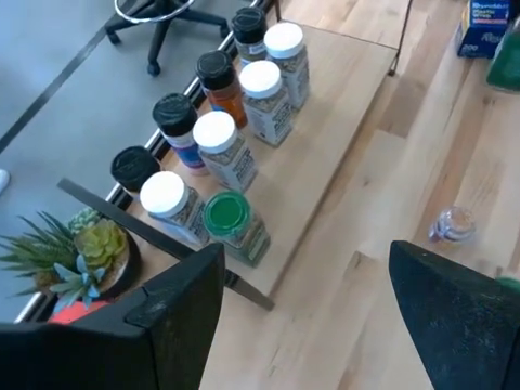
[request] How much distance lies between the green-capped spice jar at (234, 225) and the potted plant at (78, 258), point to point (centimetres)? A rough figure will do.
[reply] I'd say 20 cm.
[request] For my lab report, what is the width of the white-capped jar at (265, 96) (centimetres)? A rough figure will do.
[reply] Something like 5 cm.
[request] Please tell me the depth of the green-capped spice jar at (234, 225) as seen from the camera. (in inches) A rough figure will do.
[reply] Its depth is about 12 in.
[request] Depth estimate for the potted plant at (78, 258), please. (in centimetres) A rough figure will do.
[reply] 39 cm or so.
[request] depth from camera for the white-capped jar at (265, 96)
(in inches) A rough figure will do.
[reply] Looks like 15 in.
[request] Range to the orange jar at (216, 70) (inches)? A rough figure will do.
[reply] Roughly 16 in.
